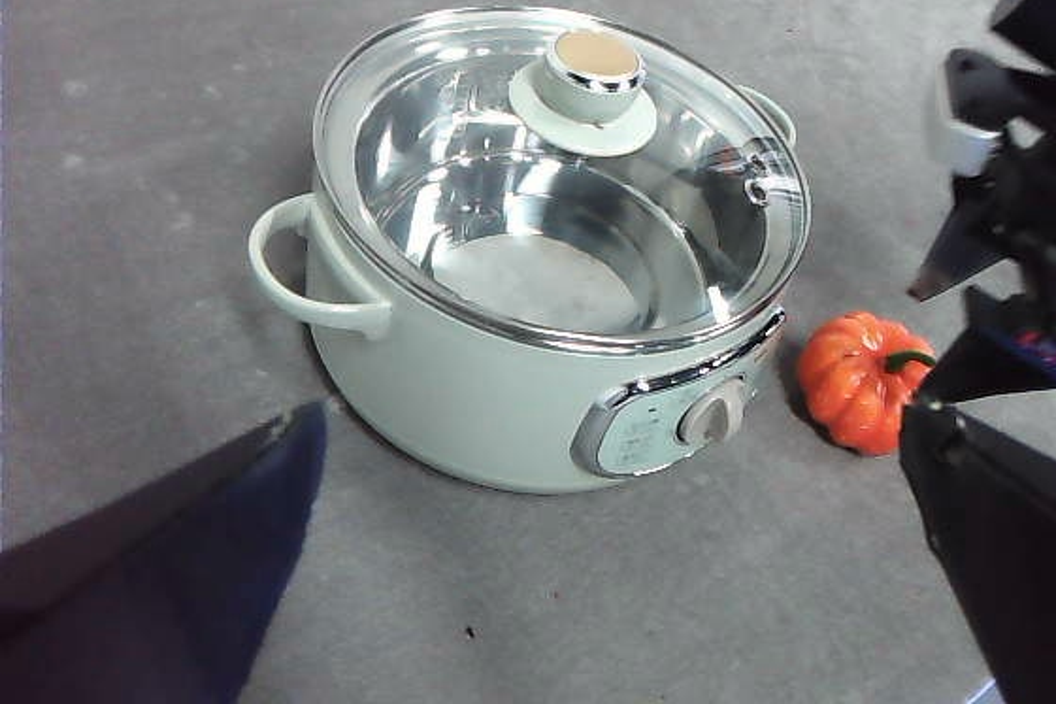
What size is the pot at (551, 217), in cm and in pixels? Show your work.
Actual span ≈ 24.0 cm
Edges: (313, 134), (770, 369)
Span in the image = √((770 - 313)² + (369 - 134)²) = 514 px
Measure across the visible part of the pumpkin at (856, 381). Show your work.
Actual span ≈ 7.6 cm
Edges: (832, 436), (885, 319)
Span in the image = √((885 - 832)² + (436 - 319)²) = 128 px
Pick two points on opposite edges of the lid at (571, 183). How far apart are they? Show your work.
Actual span ≈ 23.6 cm
Edges: (324, 95), (794, 263)
Span in the image = √((794 - 324)² + (263 - 95)²) = 499 px
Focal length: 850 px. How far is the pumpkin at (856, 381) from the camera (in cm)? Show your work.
Distance = focal length · actual span / span in the image = 850 · 7.6 / 128 = 50.5 cm
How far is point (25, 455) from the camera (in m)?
0.395
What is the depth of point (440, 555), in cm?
40.7
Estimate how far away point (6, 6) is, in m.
0.601
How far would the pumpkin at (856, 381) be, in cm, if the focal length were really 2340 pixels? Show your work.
Distance = focal length · actual span / span in the image = 2340 · 7.6 / 128 = 138.9 cm
